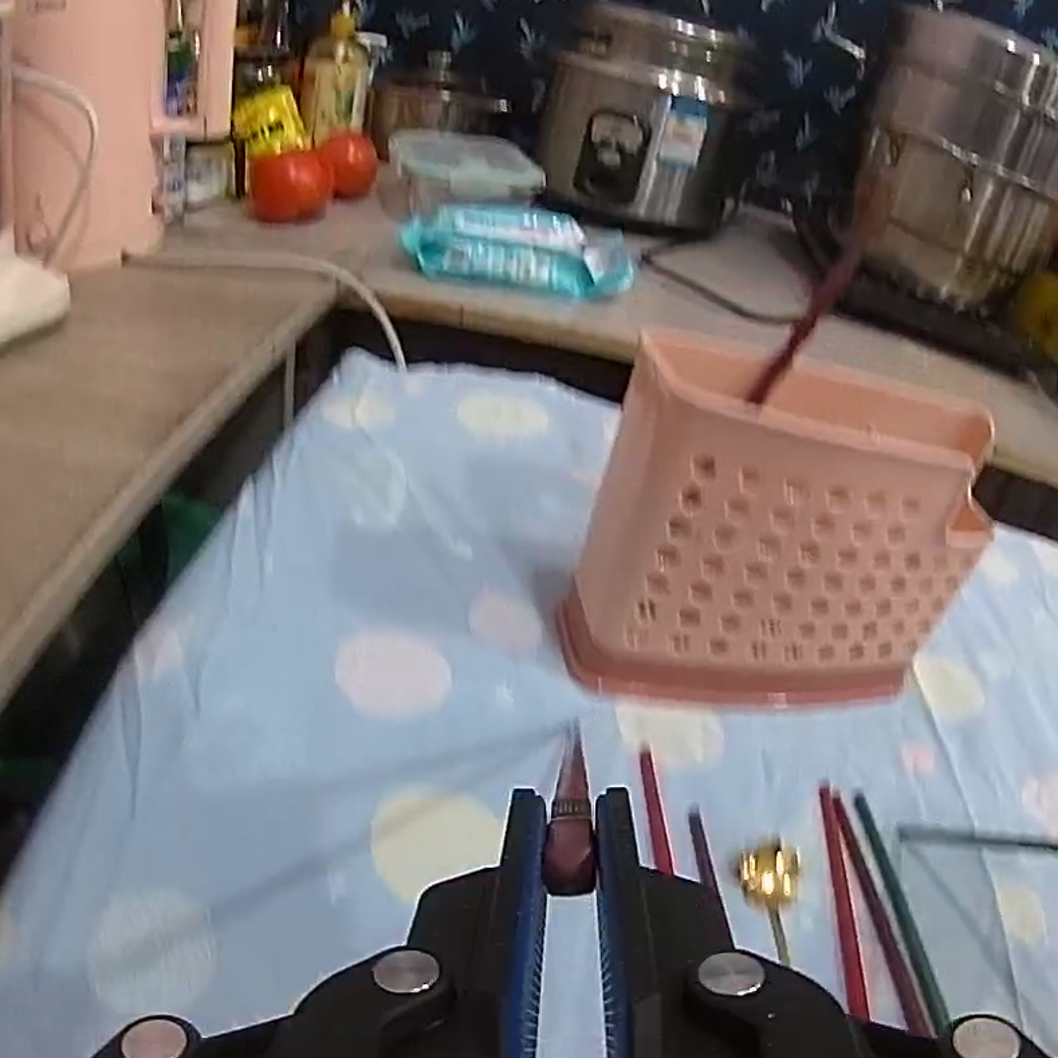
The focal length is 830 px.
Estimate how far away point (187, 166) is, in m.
0.67
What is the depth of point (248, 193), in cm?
74.9
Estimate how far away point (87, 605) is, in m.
0.33
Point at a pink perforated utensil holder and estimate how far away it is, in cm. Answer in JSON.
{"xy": [779, 553], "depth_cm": 32.2}
